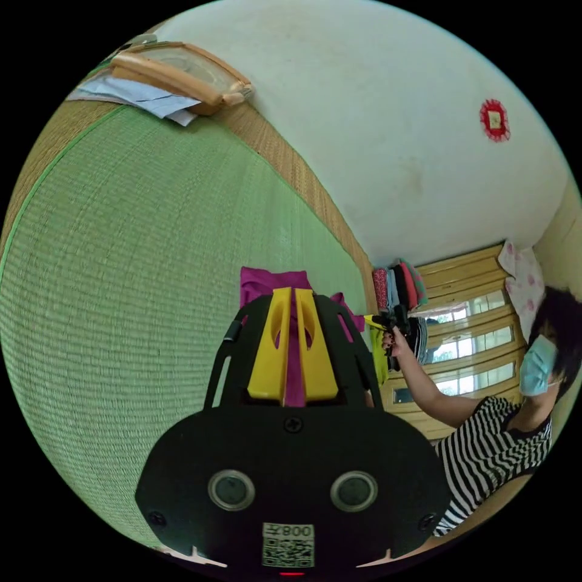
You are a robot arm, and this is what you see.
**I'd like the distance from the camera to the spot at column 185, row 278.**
Approximately 176 mm.

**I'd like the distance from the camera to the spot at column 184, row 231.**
Approximately 181 mm.

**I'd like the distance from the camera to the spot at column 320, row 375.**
Approximately 68 mm.

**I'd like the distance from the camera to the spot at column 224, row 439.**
Approximately 41 mm.

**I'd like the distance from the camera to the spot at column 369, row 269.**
Approximately 1398 mm.

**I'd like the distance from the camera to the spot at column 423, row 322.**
Approximately 1183 mm.

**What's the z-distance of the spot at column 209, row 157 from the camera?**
Approximately 219 mm.

